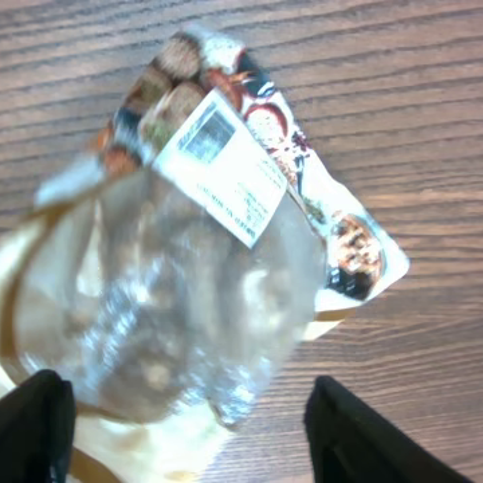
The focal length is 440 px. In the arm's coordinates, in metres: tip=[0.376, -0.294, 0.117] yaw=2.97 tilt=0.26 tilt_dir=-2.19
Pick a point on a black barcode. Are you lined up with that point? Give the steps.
Black barcode: at (203, 142)
Where the gripper would land: (162, 294)
Gap right in the image ≈ 0.015 m
Gap up in the image ≈ 0.054 m
Image right, in the arm's axes = (cos(yaw), sin(yaw)) = (cos(2.97), sin(2.97)) = (-0.985, 0.171)
Image up, in the arm's axes = (-sin(yaw), cos(yaw)) = (-0.171, -0.985)
Move = gap right × image right + gap up × image up = 0.015 × (-0.985, 0.171) + 0.054 × (-0.171, -0.985) = (-0.024, -0.051) m
New position = tip + move = (0.376, -0.294) + (-0.024, -0.051) = (0.352, -0.345) m
Length of the move = √((-0.024)² + (-0.051)²) = 0.056 m
Lined up (within 0.02 m)? 0.056 ≥ 0.02, so no
